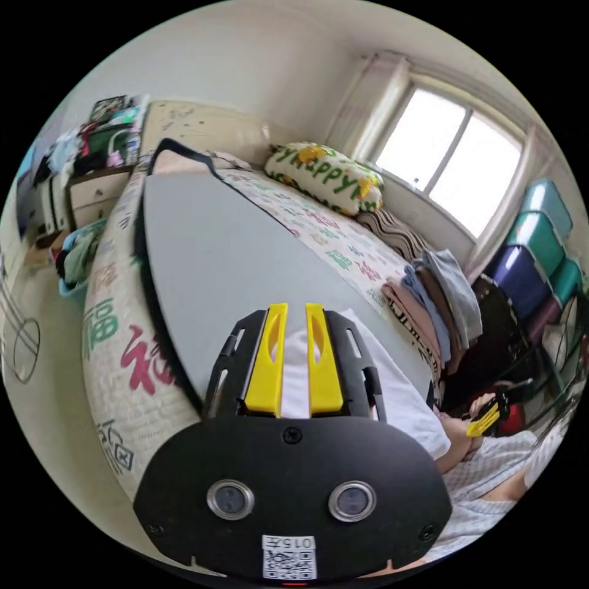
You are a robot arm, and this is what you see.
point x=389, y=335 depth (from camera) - 0.44 m
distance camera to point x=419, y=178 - 1.36 m
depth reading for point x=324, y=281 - 0.49 m
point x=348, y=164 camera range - 1.22 m
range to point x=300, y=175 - 1.37 m
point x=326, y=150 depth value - 1.29 m
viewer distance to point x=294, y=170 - 1.37 m
